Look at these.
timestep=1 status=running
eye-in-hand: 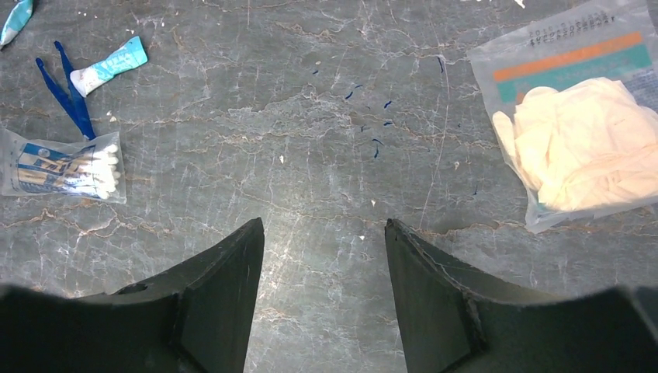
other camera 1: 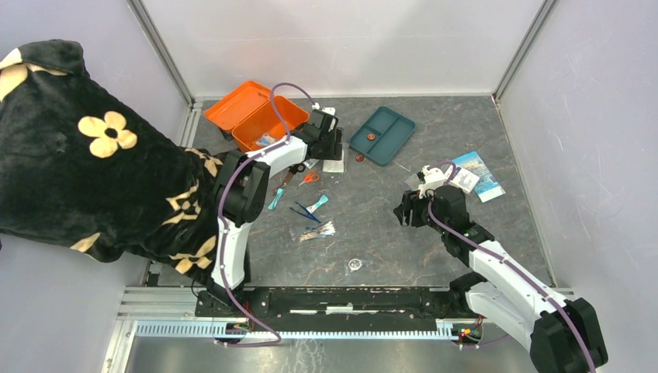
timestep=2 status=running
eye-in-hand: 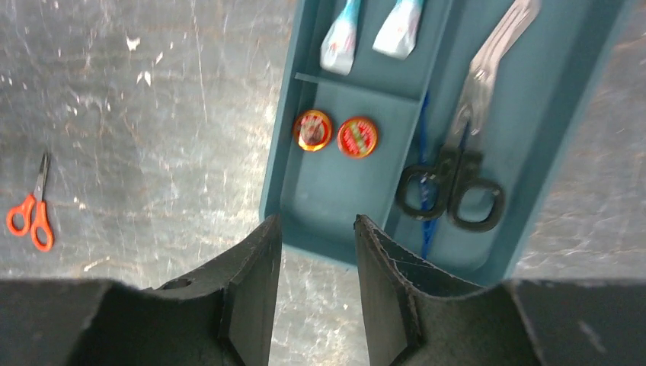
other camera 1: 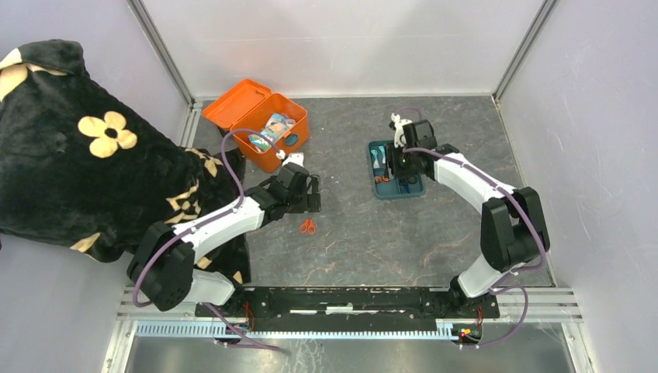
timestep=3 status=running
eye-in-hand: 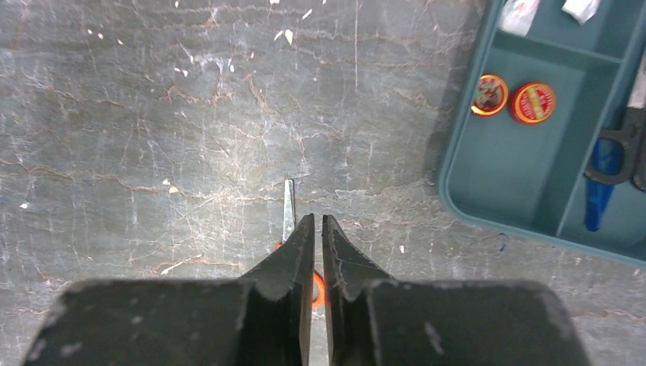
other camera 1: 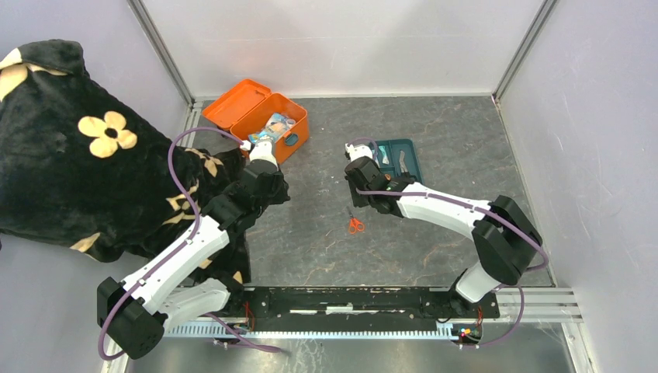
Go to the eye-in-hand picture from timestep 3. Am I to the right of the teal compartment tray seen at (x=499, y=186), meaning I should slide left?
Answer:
No
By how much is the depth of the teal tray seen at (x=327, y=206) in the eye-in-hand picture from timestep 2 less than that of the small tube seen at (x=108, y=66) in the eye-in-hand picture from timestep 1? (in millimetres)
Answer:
52 mm
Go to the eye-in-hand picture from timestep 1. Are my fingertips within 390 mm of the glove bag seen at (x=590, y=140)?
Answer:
Yes
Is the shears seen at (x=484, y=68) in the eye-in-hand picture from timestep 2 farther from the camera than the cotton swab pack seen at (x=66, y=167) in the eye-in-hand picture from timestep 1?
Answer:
No
